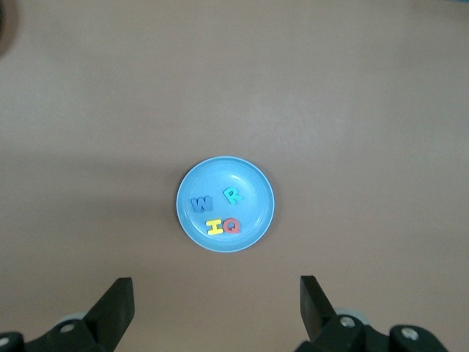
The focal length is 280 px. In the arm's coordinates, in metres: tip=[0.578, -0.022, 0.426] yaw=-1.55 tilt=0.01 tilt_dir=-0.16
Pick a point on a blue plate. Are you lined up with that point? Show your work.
Blue plate: at (253, 183)
Where the gripper would land: (228, 183)
Error right in the picture ≈ 0.052 m
Error up in the picture ≈ -0.001 m
Picture right, in the arm's axes = (cos(yaw), sin(yaw)) = (cos(-1.55), sin(-1.55)) = (0.021, -1.000)
Picture up, in the arm's axes = (-sin(yaw), cos(yaw)) = (1.000, 0.021)
Move = error right × picture right + error up × picture up = 0.052 × (0.021, -1.000) + (-0.001) × (1.000, 0.021) = (0.000, -0.052) m
New position = tip + move = (0.578, -0.022) + (0.000, -0.052) = (0.578, -0.074) m
Length of the move = √(0.000² + (-0.052)²) = 0.052 m
Lined up (within 0.02 m)? 0.052 ≥ 0.02, so no
